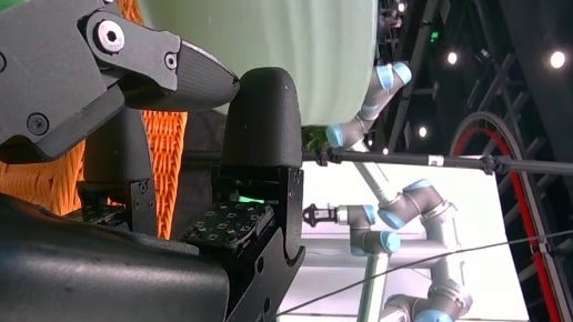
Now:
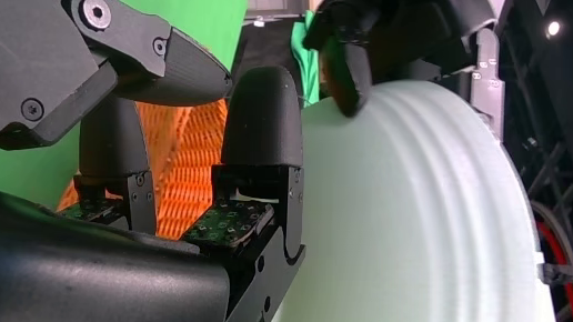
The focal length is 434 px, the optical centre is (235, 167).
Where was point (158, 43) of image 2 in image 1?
on the gripper
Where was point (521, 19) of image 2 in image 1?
out of view
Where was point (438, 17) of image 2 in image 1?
out of view
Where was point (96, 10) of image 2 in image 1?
on the gripper
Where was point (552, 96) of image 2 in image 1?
[503, 6]
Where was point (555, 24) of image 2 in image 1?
out of view
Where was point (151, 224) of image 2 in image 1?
on the gripper
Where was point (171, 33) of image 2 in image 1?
on the gripper
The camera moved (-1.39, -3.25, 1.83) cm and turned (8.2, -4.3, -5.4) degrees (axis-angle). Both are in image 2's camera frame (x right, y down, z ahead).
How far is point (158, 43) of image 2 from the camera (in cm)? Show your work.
Match in image 1: it moves with the camera, so can't triangulate
Estimated depth ~ 9.3 cm
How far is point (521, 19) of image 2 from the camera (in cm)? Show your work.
Match in image 1: out of view, so can't triangulate
Estimated depth ~ 494.4 cm
